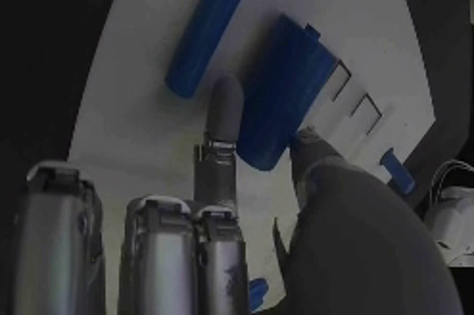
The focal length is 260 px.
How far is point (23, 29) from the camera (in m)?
0.071
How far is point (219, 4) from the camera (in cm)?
9.1
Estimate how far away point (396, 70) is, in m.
0.191
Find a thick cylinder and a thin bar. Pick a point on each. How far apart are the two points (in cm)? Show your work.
Thick cylinder: at (283, 79), depth ≈ 11.3 cm
Thin bar: at (210, 22), depth ≈ 9.3 cm
Difference in the image plane ≈ 3.3 cm
Depth difference = 11.3 − 9.3 = 2.0 cm
Straight-line distance = √(difference in the image plane² + depth difference²) = √(3.3² + 2.0²) = 3.9 cm
